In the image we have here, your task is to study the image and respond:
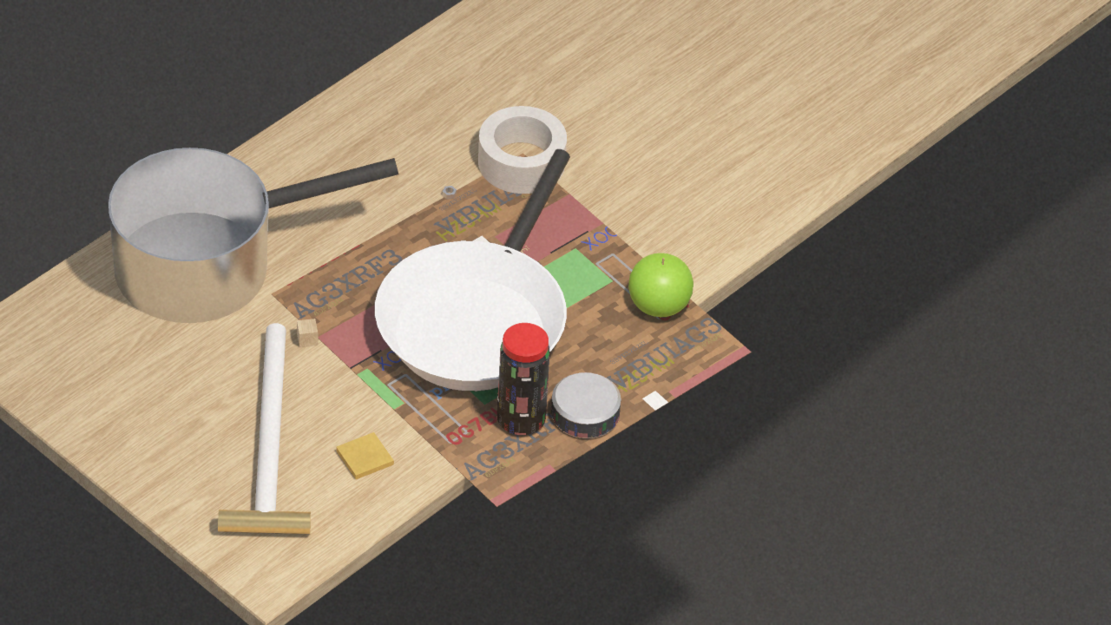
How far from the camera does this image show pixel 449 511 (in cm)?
594.8

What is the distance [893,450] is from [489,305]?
41.70 inches

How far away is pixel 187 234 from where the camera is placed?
526.9cm

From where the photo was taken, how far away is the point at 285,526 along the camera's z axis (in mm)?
4923

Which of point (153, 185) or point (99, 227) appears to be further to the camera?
point (99, 227)

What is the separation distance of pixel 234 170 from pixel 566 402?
537mm

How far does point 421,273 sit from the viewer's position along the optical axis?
17.105ft

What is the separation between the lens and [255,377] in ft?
16.771

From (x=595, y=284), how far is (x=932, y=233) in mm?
1254

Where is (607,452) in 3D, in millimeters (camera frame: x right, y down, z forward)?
(76, 206, 6039)

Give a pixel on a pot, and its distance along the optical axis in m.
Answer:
(201, 230), 5.276 m

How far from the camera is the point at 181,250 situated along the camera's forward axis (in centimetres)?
525.0

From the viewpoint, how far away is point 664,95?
18.007 ft

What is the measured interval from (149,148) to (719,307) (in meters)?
0.935

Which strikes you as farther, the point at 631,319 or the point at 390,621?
the point at 390,621

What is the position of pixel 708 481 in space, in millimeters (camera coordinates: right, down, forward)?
(224, 247, 6009)

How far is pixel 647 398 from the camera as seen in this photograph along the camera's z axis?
511.4 cm

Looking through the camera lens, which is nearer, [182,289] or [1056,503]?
[182,289]
